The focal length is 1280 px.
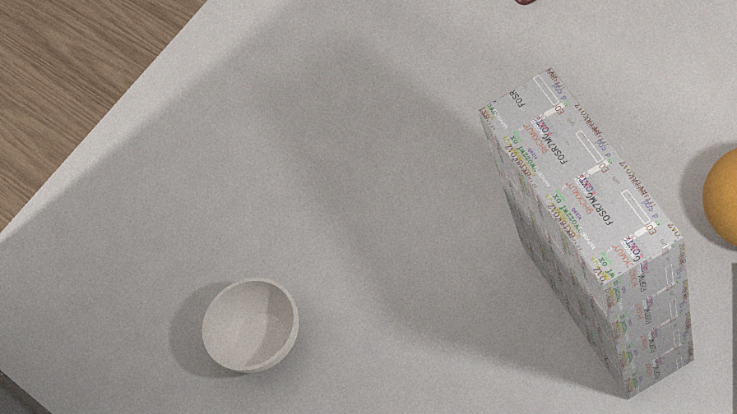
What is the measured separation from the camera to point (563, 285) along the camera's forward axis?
37.14 inches

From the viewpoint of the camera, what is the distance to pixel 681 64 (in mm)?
1087

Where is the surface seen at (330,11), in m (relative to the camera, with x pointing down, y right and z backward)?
(-0.185, -0.036, -1.209)

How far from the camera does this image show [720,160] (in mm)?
968

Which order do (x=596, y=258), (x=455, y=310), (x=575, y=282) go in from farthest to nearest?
(x=455, y=310)
(x=575, y=282)
(x=596, y=258)

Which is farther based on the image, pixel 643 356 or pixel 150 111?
pixel 150 111

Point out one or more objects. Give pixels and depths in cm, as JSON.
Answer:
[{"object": "bowl", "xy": [251, 325], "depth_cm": 106.9}, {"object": "box", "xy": [592, 232], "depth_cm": 80.0}]

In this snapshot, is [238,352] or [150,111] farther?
[150,111]

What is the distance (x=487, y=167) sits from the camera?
108.8 centimetres

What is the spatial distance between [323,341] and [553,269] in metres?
0.21

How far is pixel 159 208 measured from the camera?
1152 mm

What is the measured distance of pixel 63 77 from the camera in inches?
89.59

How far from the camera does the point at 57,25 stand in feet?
7.67

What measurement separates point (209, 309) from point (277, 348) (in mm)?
65

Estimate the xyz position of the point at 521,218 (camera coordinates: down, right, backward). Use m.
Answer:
(0.008, 0.114, -0.957)

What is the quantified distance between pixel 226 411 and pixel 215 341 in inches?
2.30

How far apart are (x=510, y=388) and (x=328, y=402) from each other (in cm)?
14.6

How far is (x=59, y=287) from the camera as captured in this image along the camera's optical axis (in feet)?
3.74
